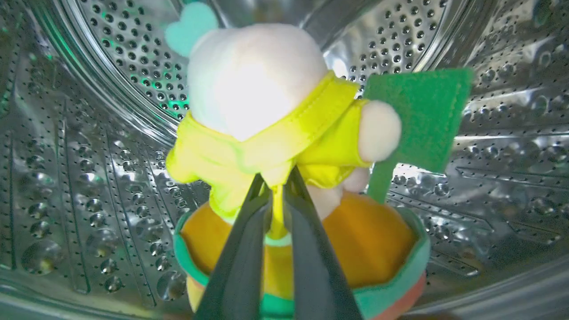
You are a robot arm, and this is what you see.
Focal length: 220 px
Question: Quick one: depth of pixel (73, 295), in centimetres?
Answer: 10.6 cm

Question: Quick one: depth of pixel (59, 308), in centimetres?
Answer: 9.7 cm

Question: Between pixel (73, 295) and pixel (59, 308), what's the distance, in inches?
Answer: 0.4 in

